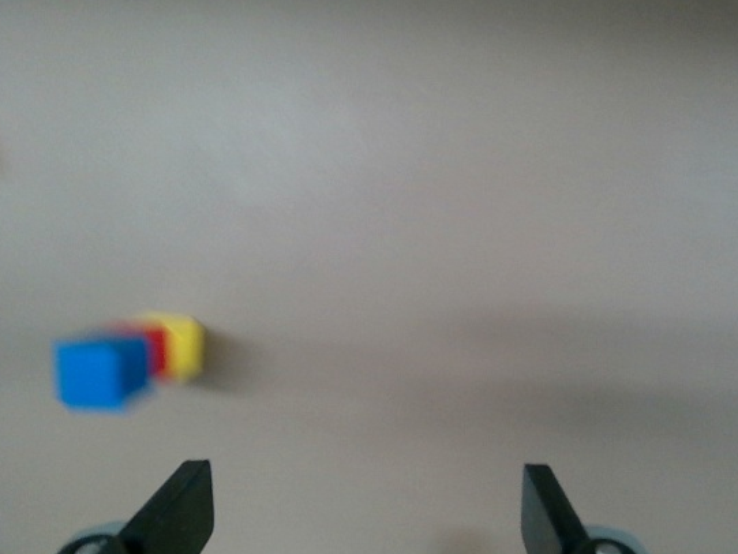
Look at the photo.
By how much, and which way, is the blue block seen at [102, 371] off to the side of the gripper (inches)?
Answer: 8.9 inches left, roughly.
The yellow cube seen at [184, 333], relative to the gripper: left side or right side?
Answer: Going by the photo, left.
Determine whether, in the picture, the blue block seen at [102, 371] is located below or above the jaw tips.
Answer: The blue block seen at [102, 371] appears above the jaw tips in the picture.
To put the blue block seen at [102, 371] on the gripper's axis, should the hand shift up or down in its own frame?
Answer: The gripper should go down.
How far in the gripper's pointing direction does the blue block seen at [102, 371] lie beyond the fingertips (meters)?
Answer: Still 0.245 meters.
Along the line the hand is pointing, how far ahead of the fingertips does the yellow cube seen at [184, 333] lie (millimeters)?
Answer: 364 millimeters ahead.
